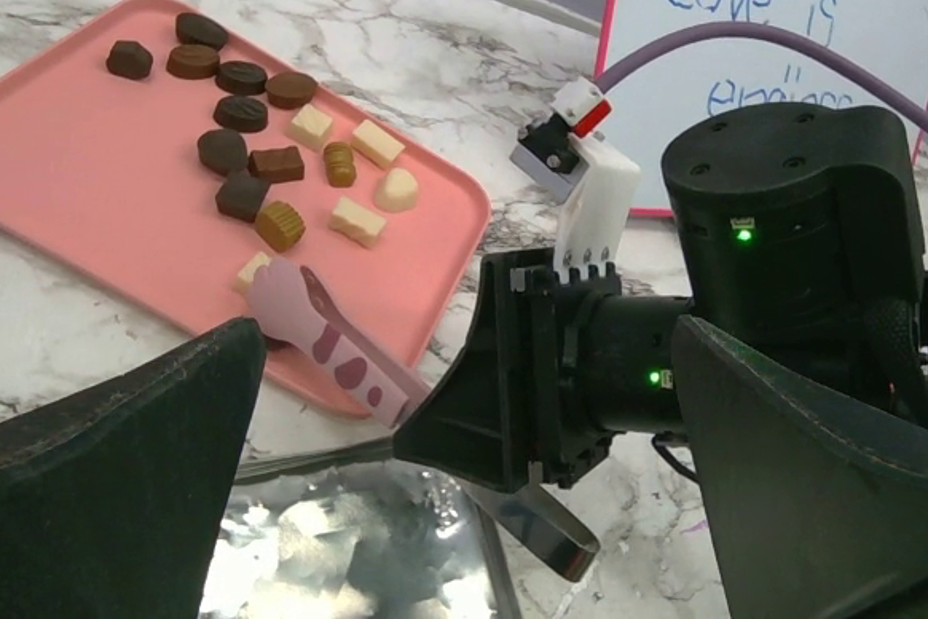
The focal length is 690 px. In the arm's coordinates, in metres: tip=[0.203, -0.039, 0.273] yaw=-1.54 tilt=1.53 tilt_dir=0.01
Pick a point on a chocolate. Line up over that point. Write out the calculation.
Chocolate: pixel (241, 112)
Going straight down, the gripper lands at: (269, 582)
Gap right in the image ≈ -0.076 m
Gap up in the image ≈ 0.288 m
Image right, in the arm's axes = (cos(yaw), sin(yaw)) = (cos(-1.54), sin(-1.54)) = (0.031, -1.000)
Image up, in the arm's axes = (-sin(yaw), cos(yaw)) = (1.000, 0.031)
Move = gap right × image right + gap up × image up = -0.076 × (0.031, -1.000) + 0.288 × (1.000, 0.031) = (0.286, 0.085) m
Goal = tip + move = (0.203, -0.039) + (0.286, 0.085) = (0.489, 0.046) m
Distance to move = √(0.286² + 0.085²) = 0.298 m
Lined up before the move (within 0.02 m)? 0.298 ≥ 0.02, so no
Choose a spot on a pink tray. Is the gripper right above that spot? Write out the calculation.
Pink tray: pixel (58, 155)
Going straight down, the gripper lands at: (269, 582)
Gap right in the image ≈ -0.169 m
Gap up in the image ≈ 0.223 m
Image right, in the arm's axes = (cos(yaw), sin(yaw)) = (cos(-1.54), sin(-1.54)) = (0.031, -1.000)
Image up, in the arm's axes = (-sin(yaw), cos(yaw)) = (1.000, 0.031)
Move = gap right × image right + gap up × image up = -0.169 × (0.031, -1.000) + 0.223 × (1.000, 0.031) = (0.218, 0.176) m
Goal = tip + move = (0.203, -0.039) + (0.218, 0.176) = (0.421, 0.137) m
Distance to move = √(0.218² + 0.176²) = 0.280 m
Lined up (within 0.02 m)? 0.280 ≥ 0.02, so no
